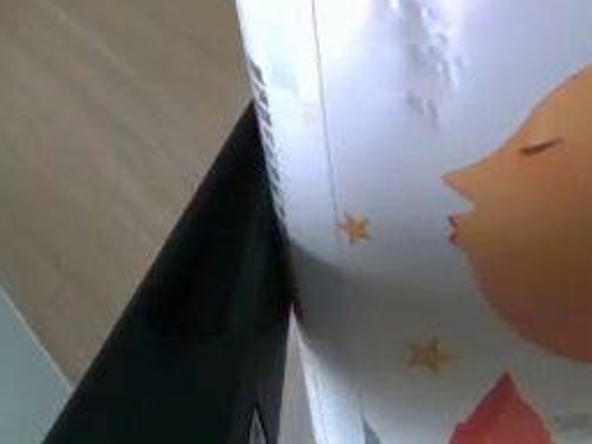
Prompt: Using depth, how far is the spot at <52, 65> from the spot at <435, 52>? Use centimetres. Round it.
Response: 46 centimeters

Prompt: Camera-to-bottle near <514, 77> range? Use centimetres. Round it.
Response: 7 centimeters

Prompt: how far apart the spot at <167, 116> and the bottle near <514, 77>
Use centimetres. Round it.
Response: 36 centimeters

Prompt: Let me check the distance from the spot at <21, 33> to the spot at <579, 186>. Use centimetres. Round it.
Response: 51 centimeters

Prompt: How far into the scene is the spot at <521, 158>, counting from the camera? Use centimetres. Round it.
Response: 8 centimeters

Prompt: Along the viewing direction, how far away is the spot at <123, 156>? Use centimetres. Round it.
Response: 42 centimeters

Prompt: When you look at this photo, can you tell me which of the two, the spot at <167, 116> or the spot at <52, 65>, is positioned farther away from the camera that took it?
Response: the spot at <52, 65>

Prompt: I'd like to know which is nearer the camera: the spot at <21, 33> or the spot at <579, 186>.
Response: the spot at <579, 186>

